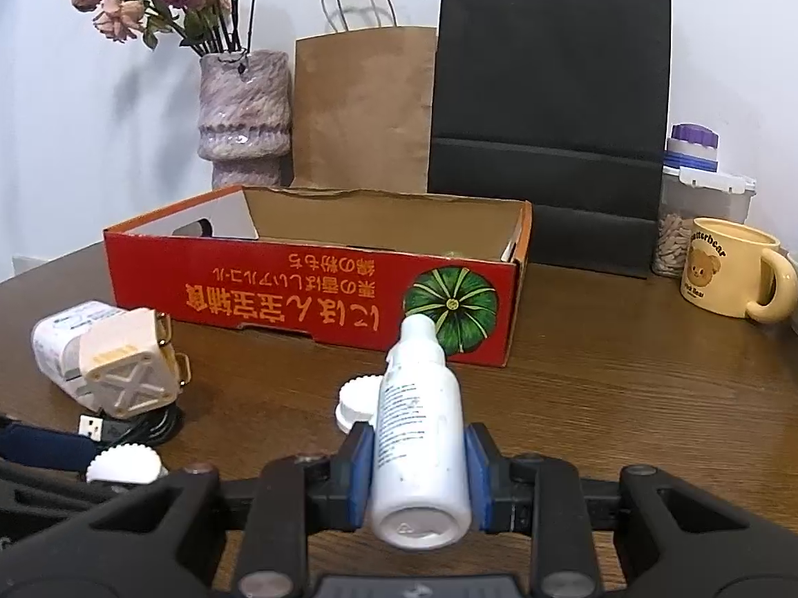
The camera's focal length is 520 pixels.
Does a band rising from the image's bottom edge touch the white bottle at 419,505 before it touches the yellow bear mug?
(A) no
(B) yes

B

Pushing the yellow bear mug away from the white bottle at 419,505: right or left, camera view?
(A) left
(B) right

B

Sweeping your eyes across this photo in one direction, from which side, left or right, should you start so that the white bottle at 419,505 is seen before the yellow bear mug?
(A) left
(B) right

A

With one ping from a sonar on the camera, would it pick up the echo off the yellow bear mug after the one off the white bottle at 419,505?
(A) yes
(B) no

A

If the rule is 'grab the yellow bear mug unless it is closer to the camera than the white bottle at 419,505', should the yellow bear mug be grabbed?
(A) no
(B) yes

B

